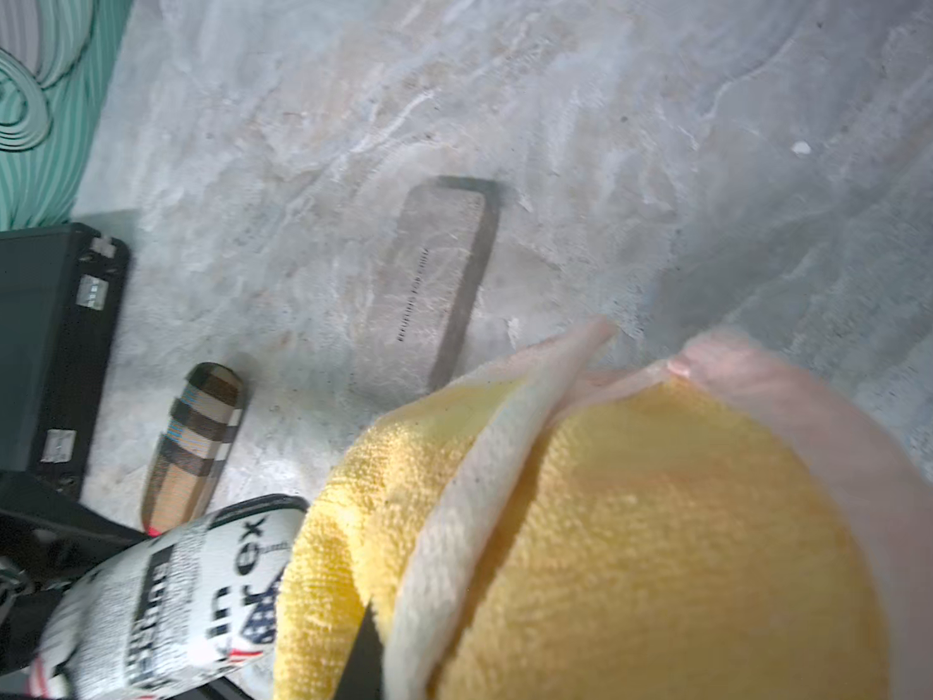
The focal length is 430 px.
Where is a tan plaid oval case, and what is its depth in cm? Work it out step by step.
Location: (208, 409)
Edges: (160, 440), (224, 463)
Size in the image = sqrt((224 - 160)^2 + (463 - 440)^2) = 68 px
True size ≈ 6.0 cm
Depth = focal length * true size / size in the image = 430 * 6.0 / 68 = 37.9 cm
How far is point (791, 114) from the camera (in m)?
0.27
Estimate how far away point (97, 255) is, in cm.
50.1
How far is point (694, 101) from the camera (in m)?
0.29
